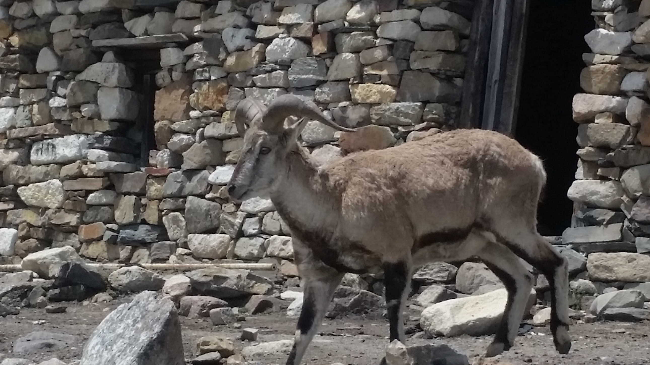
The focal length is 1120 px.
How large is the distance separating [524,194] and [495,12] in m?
3.49

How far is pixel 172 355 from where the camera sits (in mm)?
6395

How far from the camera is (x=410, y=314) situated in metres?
8.66

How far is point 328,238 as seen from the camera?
617 centimetres

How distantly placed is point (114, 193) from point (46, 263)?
5.06 ft

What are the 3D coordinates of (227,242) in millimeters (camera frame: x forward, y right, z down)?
(10814, -943, 576)

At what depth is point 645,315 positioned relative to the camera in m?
8.08

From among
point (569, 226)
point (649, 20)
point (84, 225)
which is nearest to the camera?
point (649, 20)

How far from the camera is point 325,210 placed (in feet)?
20.4

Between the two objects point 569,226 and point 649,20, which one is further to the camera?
point 569,226

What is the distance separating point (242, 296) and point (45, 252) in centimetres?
254

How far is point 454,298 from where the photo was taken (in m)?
8.86

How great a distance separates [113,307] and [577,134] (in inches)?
193

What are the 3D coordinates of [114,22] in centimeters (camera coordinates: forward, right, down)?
(1209, -225, -172)

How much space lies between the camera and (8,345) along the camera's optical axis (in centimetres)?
796

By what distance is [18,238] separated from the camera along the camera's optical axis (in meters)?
12.8

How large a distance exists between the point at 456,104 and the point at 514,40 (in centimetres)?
74

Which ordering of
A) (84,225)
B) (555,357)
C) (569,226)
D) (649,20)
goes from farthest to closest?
(84,225) > (569,226) > (649,20) > (555,357)

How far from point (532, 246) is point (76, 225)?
691 centimetres

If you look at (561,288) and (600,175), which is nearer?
(561,288)

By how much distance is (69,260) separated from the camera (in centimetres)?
1121

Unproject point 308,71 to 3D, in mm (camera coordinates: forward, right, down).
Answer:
(10334, -151, -1027)

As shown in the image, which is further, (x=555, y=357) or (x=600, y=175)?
(x=600, y=175)
